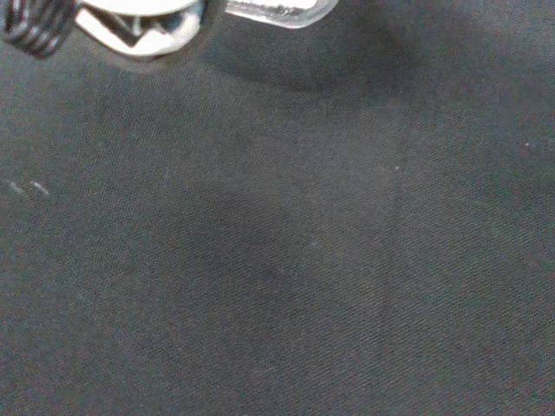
| the spot at x=85, y=321 distance to camera | 5 inches. |
| the spot at x=441, y=53 distance to camera | 7 inches. |
| the spot at x=42, y=66 distance to camera | 6 inches. |
| the spot at x=318, y=362 distance to camera | 5 inches. |
| the spot at x=205, y=159 distance to camera | 6 inches. |
| the spot at x=234, y=288 distance to camera | 6 inches. |
